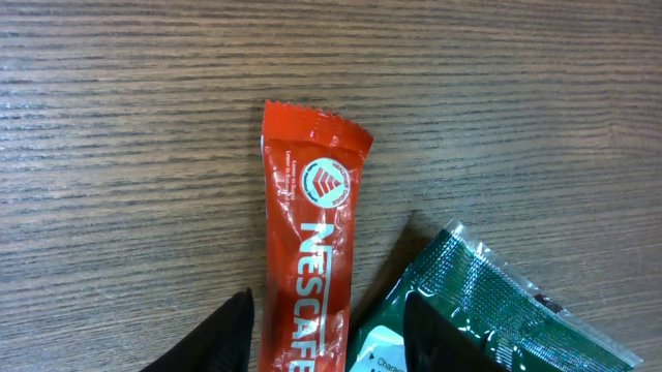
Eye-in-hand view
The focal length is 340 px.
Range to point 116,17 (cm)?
Looks like 9.1 centimetres.
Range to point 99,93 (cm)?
Looks like 9.2 centimetres.
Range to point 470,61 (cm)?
Looks like 12.0 centimetres.
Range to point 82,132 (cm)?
Looks like 9.2 centimetres.
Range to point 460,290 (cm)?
Looks like 12.1 centimetres.
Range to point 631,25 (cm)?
Looks like 13.6 centimetres.
